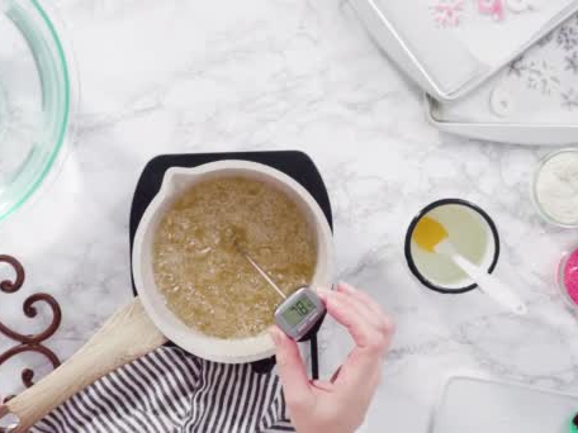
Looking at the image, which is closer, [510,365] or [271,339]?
[271,339]

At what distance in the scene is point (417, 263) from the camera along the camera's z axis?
92cm

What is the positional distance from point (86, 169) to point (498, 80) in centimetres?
53

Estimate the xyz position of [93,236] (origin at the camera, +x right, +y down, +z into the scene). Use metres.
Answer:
(-0.25, 0.03, 0.92)

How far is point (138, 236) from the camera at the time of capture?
30.5 inches

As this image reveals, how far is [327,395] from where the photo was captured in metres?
0.71

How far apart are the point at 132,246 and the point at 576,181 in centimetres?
56

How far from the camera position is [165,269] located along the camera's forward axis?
83 centimetres

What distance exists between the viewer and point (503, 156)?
0.95m

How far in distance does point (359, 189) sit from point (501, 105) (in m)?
0.20

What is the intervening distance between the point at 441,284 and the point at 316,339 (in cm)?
17

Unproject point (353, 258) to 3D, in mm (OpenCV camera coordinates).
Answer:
(82, 55, 939)

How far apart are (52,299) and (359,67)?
1.60 ft

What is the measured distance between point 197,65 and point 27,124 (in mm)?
226

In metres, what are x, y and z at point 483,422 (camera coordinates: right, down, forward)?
(0.26, 0.27, 0.97)

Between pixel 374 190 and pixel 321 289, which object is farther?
pixel 374 190

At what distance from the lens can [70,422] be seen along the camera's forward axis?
84cm

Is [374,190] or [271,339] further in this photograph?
[374,190]

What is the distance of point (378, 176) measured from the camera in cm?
94

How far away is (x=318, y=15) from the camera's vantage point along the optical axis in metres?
0.93

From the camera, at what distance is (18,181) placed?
87cm
